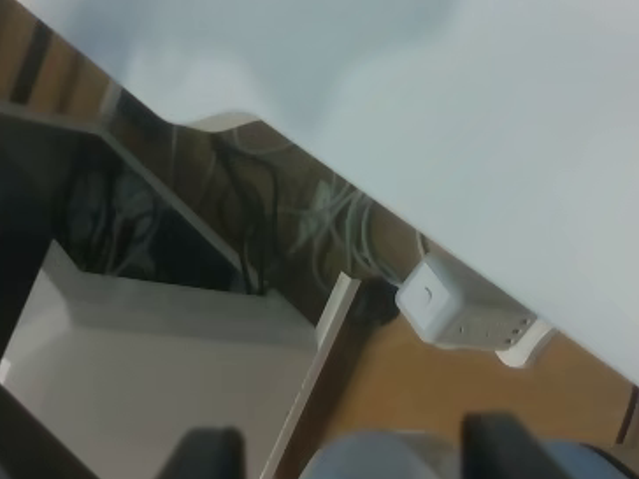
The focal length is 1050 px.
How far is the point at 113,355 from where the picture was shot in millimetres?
1091

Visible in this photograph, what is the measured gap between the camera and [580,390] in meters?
1.07

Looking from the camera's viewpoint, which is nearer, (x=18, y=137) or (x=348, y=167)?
(x=348, y=167)

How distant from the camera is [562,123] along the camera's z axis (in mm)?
295

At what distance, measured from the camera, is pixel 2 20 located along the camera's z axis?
227.3cm

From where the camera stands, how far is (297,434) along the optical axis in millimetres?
1322

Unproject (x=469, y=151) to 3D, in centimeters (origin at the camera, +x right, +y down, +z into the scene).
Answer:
(4.5, -2.6, 31.6)

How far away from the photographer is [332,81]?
36.2 centimetres

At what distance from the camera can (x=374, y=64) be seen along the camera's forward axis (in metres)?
0.35

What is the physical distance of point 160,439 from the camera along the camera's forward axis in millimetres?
1190

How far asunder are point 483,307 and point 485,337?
0.194 feet

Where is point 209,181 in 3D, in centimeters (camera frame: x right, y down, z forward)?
(-16.1, -8.5, 154.2)

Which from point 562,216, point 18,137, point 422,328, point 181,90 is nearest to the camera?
point 562,216

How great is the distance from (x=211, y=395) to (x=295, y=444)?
0.17m

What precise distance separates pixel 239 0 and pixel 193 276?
107.5 centimetres

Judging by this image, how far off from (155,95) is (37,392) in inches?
27.26

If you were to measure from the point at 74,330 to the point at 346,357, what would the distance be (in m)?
0.37

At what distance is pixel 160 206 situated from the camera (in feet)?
5.14

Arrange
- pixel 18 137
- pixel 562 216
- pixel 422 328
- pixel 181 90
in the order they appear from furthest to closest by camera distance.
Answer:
pixel 18 137, pixel 422 328, pixel 181 90, pixel 562 216

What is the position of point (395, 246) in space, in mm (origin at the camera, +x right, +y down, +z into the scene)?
(90, 8, 1252)

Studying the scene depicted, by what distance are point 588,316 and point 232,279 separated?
114.2 centimetres

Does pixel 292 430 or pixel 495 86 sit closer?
pixel 495 86

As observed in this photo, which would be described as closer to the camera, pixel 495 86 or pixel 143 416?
pixel 495 86
